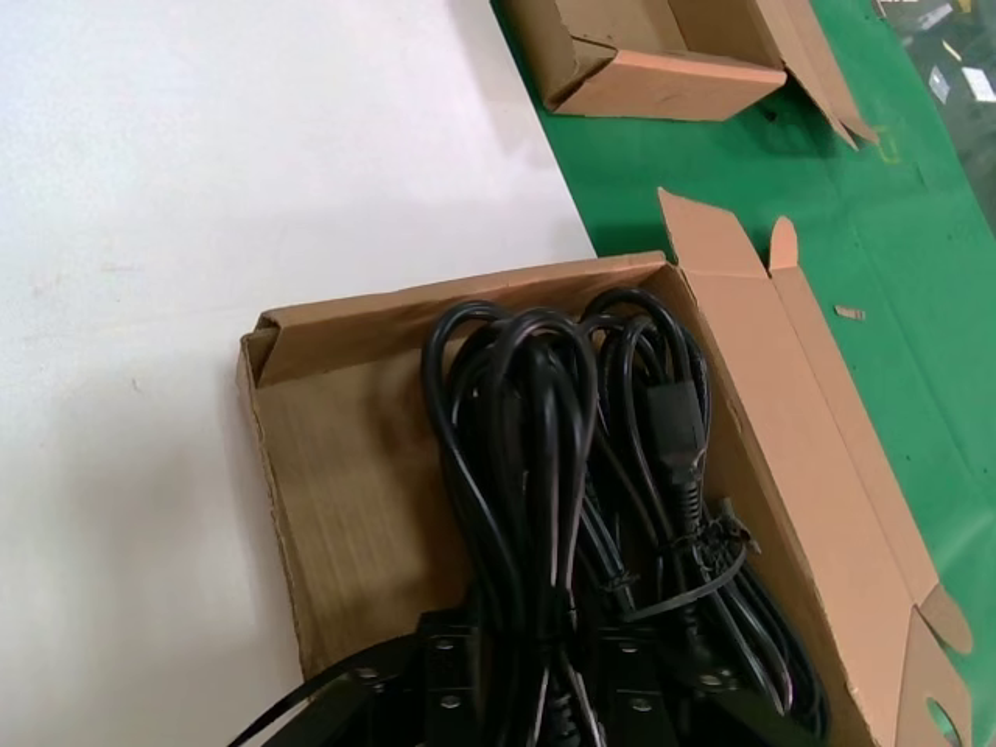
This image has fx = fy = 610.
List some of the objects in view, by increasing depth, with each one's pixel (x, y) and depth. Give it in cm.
1. brown cardboard box: [371, 543]; 21.1 cm
2. brown cardboard box: [679, 59]; 33.8 cm

